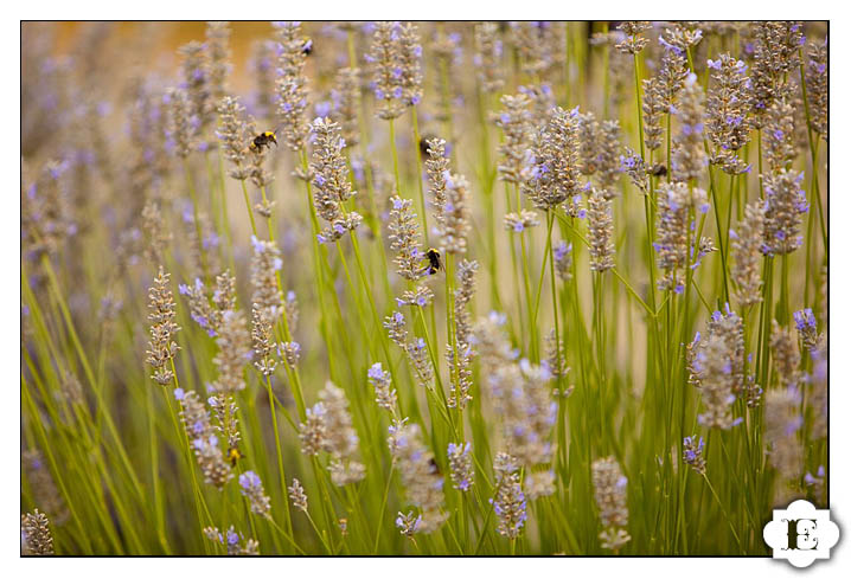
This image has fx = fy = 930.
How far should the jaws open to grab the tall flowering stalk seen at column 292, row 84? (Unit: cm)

1.7

